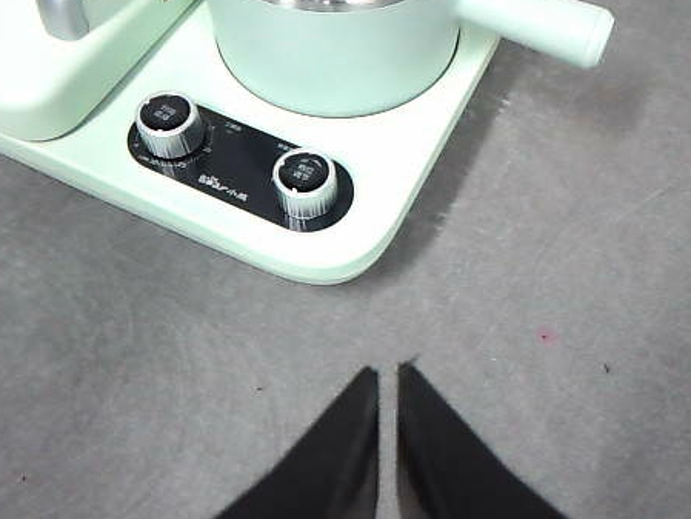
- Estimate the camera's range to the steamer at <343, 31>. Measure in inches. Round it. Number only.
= 13
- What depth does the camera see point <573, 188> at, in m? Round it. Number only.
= 0.44
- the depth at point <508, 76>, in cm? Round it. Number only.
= 49
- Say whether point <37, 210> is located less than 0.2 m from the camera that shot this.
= no
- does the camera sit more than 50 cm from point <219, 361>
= no
